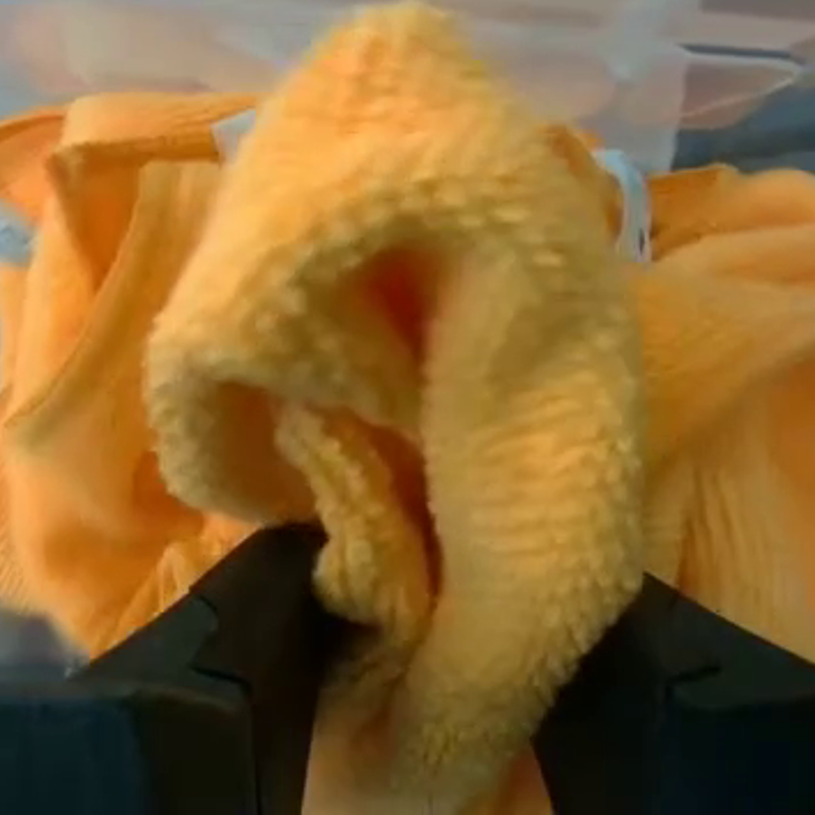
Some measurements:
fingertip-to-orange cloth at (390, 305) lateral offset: Left: 0.6 cm
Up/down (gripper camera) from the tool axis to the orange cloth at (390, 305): Up
